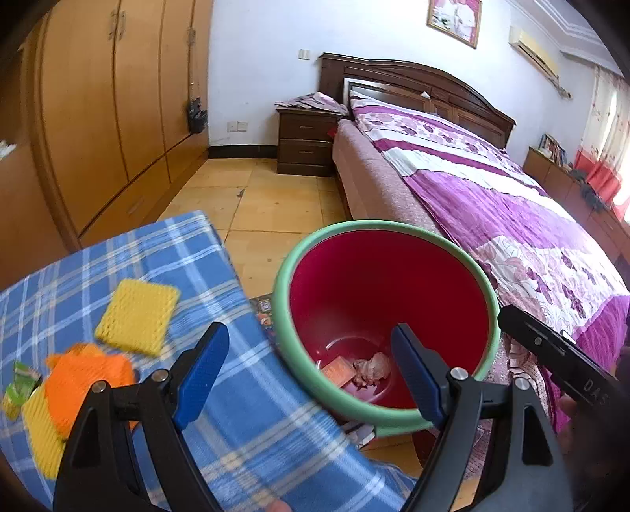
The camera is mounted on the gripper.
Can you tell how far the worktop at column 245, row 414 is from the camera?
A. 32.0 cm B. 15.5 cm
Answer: B
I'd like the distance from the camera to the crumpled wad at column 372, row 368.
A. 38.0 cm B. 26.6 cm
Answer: A
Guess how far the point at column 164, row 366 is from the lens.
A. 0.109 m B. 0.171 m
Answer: B
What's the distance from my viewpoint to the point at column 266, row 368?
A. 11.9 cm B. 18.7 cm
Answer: B
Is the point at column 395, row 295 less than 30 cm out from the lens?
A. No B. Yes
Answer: A
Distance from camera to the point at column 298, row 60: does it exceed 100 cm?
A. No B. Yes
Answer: B
